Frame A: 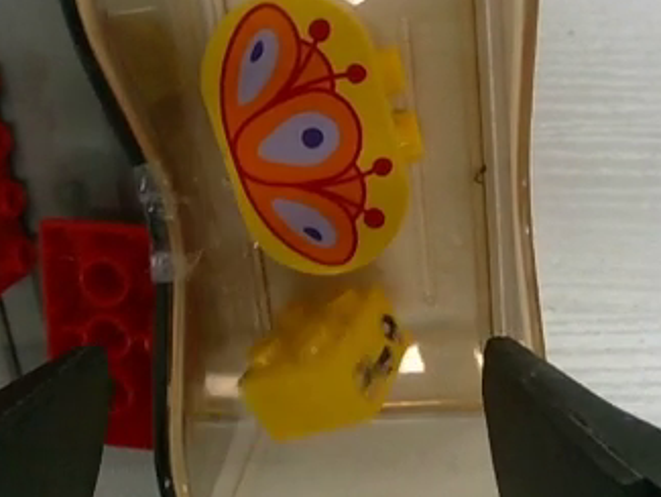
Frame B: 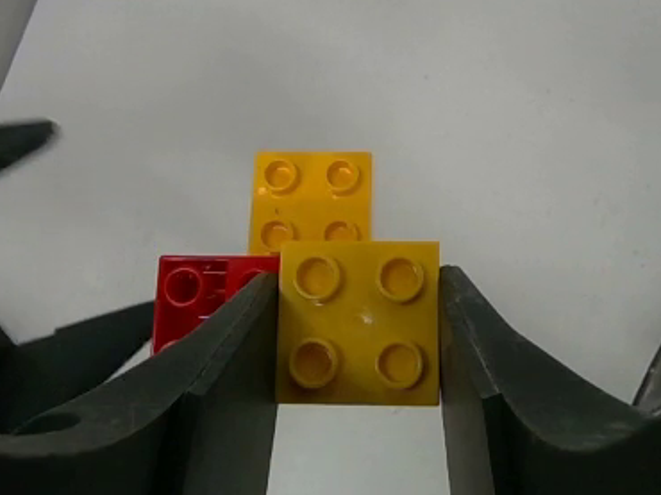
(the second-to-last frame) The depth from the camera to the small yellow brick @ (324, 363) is 0.178 m.
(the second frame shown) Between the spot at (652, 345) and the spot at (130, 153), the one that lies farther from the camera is the spot at (130, 153).
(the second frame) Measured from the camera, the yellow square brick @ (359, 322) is 0.137 m away.
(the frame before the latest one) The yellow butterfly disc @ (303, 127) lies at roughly 0.175 m from the camera.
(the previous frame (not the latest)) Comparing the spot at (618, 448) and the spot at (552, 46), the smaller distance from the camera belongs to the spot at (618, 448).
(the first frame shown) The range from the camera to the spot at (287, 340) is 0.192 m.
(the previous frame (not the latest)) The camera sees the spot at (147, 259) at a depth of 0.200 m.
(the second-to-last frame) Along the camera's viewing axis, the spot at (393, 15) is 0.198 m out.
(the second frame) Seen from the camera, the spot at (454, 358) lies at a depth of 0.105 m.
